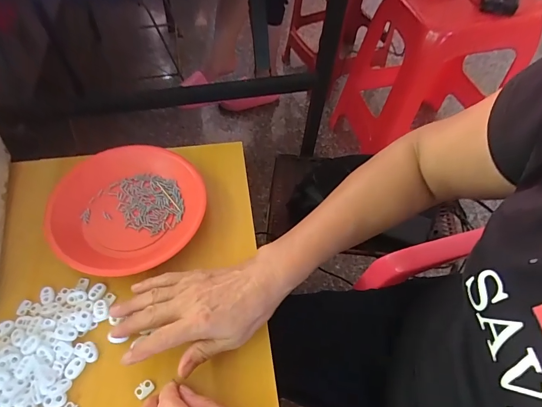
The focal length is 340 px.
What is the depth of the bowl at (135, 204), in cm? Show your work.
Edge pixels: (45, 212), (205, 211)
Physical size ≈ 20.7 cm
Size in pixels = √((205 − 45)² + (212 − 211)²) = 160 px
Depth = focal length × physical size / size in pixels = 340 × 20.7 / 160 = 44.0 cm
